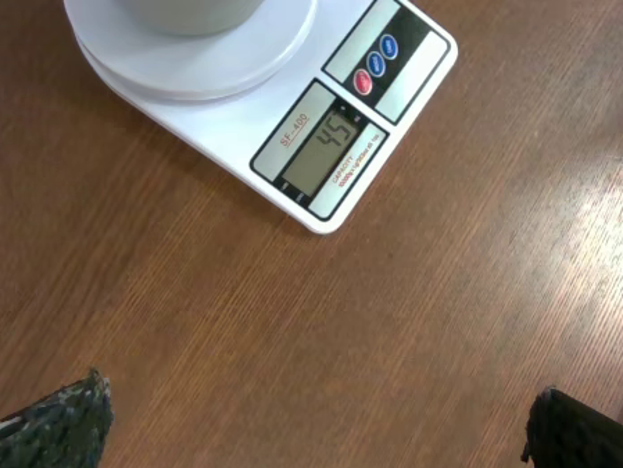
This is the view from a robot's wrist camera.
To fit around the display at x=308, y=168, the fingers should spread 2.0 cm.
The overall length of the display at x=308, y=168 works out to 5.1 cm.
